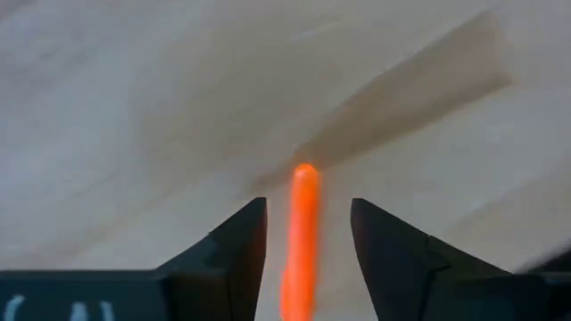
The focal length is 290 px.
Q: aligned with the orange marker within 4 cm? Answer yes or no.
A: yes
